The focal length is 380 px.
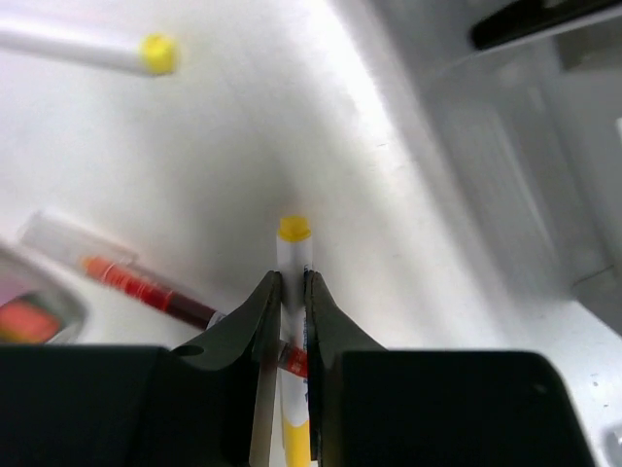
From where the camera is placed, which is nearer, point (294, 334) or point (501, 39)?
point (501, 39)

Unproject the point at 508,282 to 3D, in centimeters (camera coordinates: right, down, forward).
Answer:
(8.0, 1.7, 15.3)

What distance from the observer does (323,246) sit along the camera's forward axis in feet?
0.496

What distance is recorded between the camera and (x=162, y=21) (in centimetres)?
12.7

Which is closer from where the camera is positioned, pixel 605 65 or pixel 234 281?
pixel 605 65

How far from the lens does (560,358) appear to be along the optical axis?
164mm

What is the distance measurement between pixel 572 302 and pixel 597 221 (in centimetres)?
3.6

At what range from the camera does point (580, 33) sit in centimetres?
11.9

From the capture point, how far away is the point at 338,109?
5.27 inches

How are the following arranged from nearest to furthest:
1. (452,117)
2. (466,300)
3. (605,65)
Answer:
(605,65) < (452,117) < (466,300)

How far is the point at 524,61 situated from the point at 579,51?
0.016 m

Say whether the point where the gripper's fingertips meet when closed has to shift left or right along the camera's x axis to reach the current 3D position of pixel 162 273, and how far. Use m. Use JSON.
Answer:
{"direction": "left", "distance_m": 0.056}

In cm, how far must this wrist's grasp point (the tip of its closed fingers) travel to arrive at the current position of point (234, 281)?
2.7

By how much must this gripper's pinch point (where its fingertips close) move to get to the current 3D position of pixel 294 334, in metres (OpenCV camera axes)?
(0.000, 0.021, 0.000)

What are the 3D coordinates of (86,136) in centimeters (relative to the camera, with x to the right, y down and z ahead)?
(-8.4, -3.8, 14.1)

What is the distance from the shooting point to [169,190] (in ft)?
0.480

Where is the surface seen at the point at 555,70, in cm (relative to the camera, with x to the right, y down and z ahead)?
(8.1, -5.6, 12.5)

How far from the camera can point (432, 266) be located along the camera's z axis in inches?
5.98

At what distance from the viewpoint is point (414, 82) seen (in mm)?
130

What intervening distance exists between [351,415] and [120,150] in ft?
0.466

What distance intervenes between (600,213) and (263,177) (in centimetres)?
12.1

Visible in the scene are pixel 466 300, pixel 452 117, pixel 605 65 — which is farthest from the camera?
pixel 466 300

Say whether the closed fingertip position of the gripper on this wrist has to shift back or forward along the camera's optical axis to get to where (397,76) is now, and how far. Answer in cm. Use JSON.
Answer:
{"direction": "back", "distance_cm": 2.0}

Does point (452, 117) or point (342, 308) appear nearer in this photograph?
point (452, 117)

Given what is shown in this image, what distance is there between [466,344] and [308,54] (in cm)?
13.2

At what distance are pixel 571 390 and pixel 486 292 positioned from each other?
6.6 cm

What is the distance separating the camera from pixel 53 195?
0.488ft
